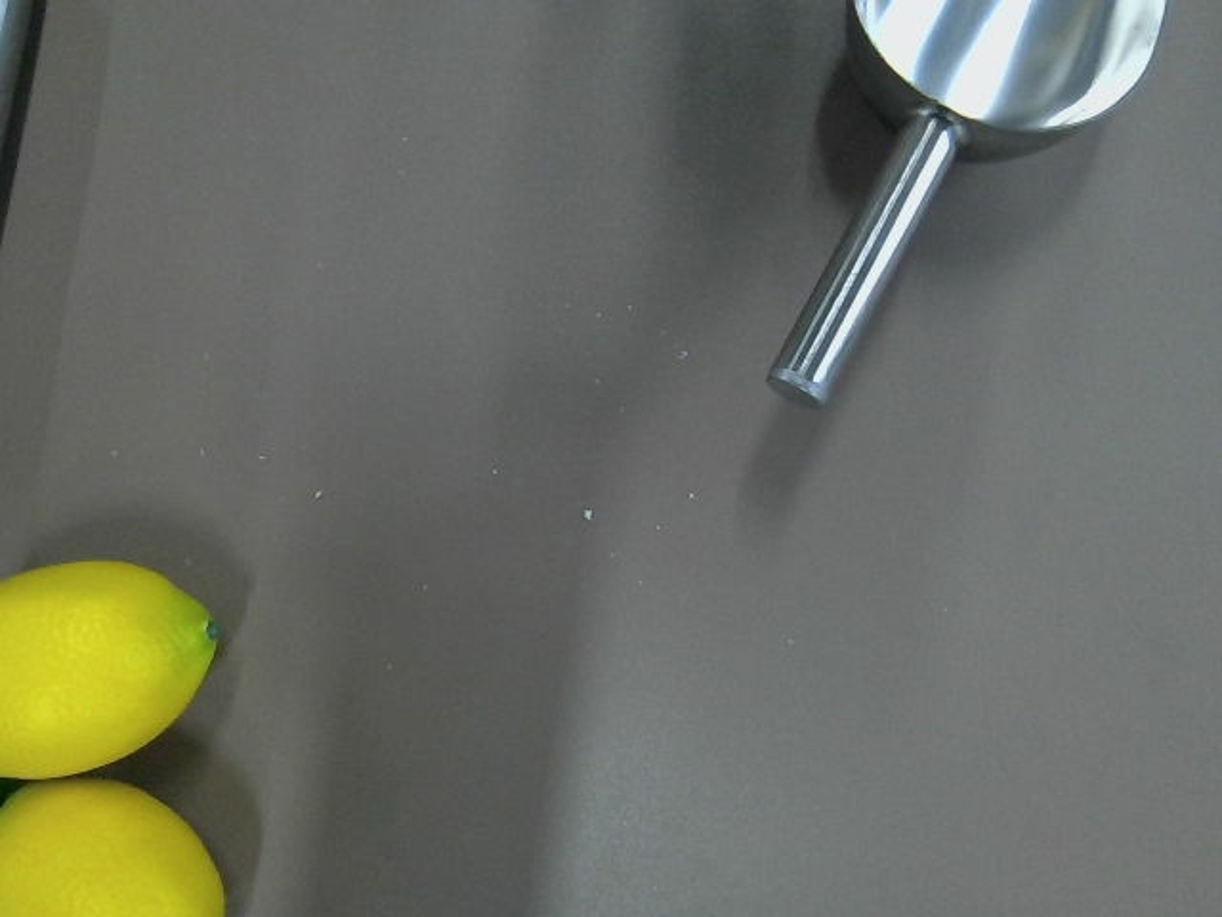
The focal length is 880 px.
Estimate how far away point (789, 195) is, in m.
0.31
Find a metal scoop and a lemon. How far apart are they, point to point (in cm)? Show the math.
Metal scoop: at (982, 77), depth ≈ 27.9 cm
Lemon: at (107, 648), depth ≈ 27.1 cm
Gap in the image plane ≈ 32.6 cm
Depth gap = 27.9 − 27.1 = 0.8 cm
Total distance = √(gap in the image plane² + depth gap²) = √(32.6² + 0.8²) = 32.6 cm
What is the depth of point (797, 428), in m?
0.31
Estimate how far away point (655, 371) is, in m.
0.31
